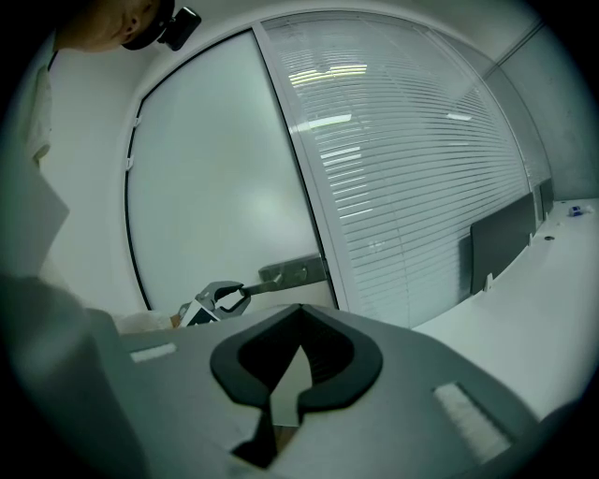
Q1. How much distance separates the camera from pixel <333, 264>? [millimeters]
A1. 324 mm.

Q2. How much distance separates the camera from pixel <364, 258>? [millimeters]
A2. 331 mm.

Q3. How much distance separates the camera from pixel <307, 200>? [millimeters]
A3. 347 mm.

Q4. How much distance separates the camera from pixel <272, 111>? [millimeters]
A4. 337 mm.

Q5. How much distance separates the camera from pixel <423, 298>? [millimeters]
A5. 319 mm.

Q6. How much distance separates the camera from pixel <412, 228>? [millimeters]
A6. 313 mm.

